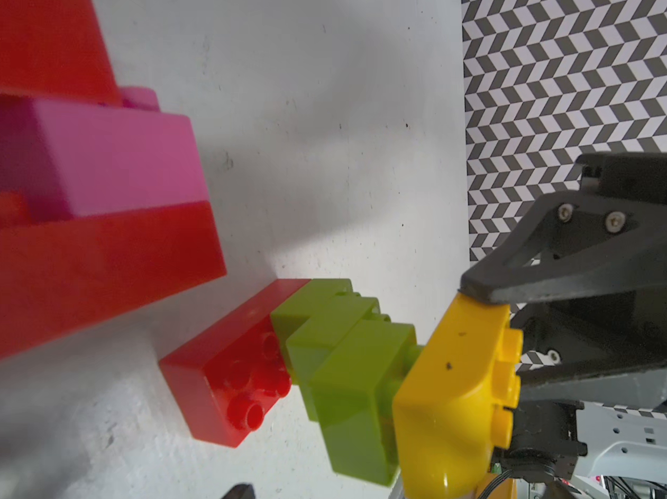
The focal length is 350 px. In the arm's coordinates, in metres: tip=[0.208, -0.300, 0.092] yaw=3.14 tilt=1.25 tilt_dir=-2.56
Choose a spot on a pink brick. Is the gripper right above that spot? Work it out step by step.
Pink brick: pixel (90, 159)
Spot straight below the gripper: (381, 491)
Error right in the picture: about -0.052 m
Error up in the picture: about 0.072 m
Picture right, in the arm's axes = (cos(yaw), sin(yaw)) = (cos(3.14), sin(3.14)) = (-1.000, 0.002)
Picture up, in the arm's axes = (-sin(yaw), cos(yaw)) = (-0.002, -1.000)
Move = error right * picture right + error up * picture up = -0.052 * (-1.000, 0.002) + 0.072 * (-0.002, -1.000) = (0.052, -0.072) m
New position = tip + move = (0.208, -0.300) + (0.052, -0.072) = (0.260, -0.372) m
Distance to move = sqrt(0.052^2 + (-0.072)^2) = 0.089 m
Lined up (within 0.02 m)? 0.089 >= 0.02, so no
